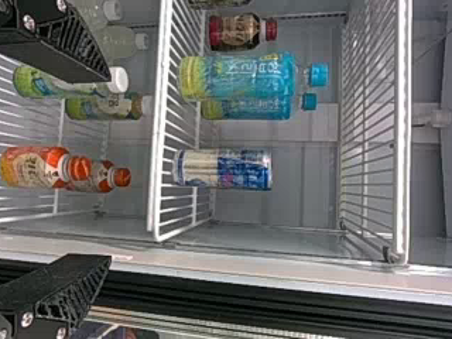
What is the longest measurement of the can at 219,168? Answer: 13.2 centimetres
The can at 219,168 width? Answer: 5.2 centimetres
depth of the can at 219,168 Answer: 41.1 centimetres
